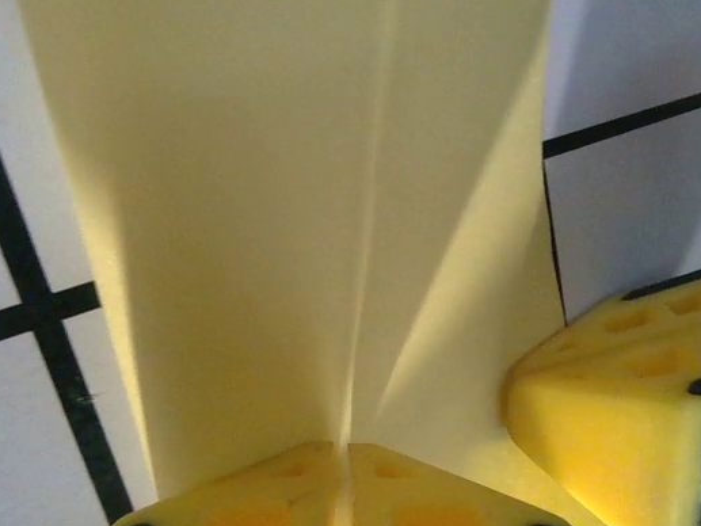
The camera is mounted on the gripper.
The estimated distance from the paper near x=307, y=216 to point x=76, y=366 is 41 millimetres.
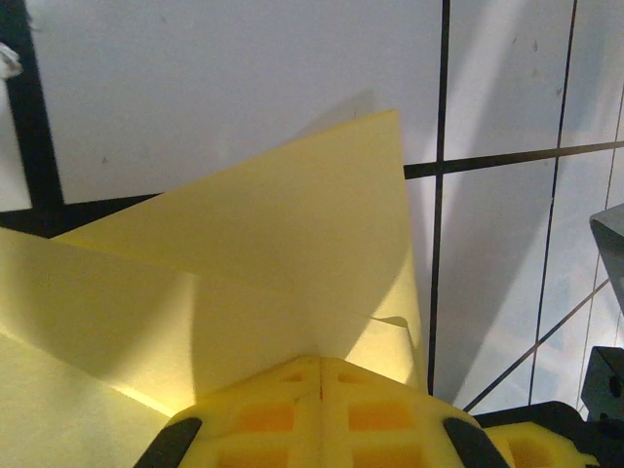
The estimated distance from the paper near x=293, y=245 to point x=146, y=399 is 40 millimetres.
